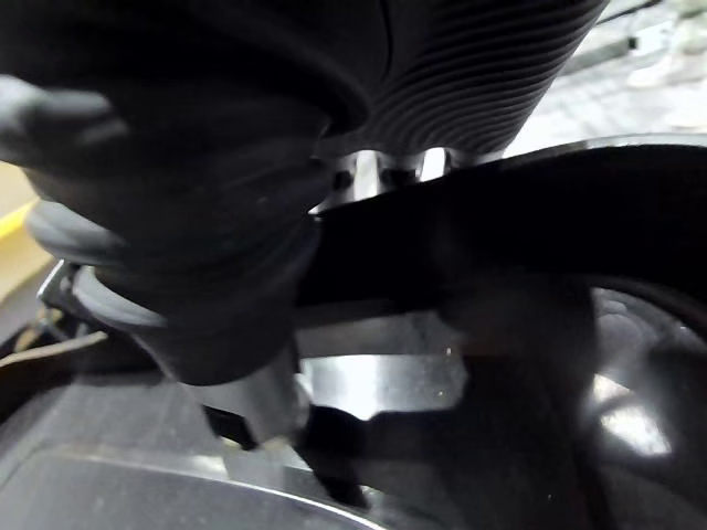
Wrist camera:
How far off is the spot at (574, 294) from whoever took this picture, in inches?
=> 3.6 inches
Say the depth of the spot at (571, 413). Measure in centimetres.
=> 7.4 centimetres
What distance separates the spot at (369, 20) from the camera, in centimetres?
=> 4.4 centimetres
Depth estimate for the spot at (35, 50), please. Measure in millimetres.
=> 33 millimetres
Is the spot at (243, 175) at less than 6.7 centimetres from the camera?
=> Yes
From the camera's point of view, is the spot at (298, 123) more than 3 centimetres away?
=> Yes
